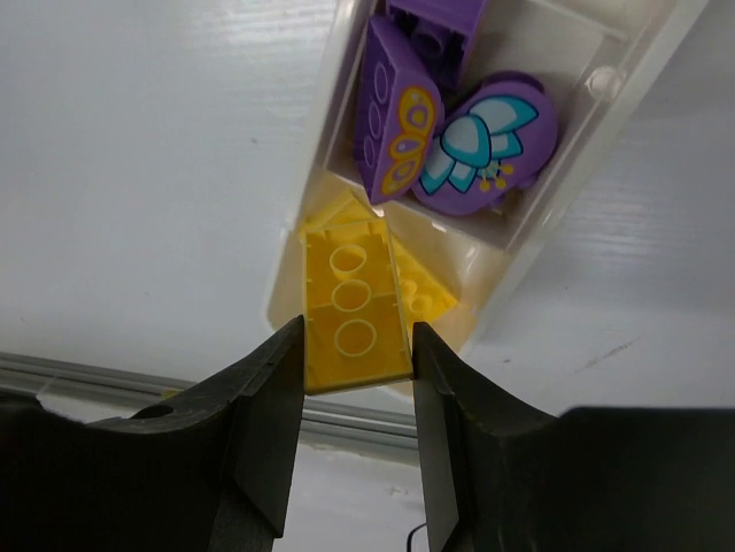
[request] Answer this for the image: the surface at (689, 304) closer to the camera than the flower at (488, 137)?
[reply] Nope.
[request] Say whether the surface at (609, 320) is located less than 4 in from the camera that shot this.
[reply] Nope.
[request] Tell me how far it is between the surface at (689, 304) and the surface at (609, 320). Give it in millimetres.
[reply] approx 38 mm
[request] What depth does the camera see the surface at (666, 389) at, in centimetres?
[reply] Looks like 25.4 cm.
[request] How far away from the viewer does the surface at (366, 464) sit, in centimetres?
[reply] Depth: 35.4 cm.
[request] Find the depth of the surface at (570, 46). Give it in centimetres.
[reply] I'd say 18.1 cm.
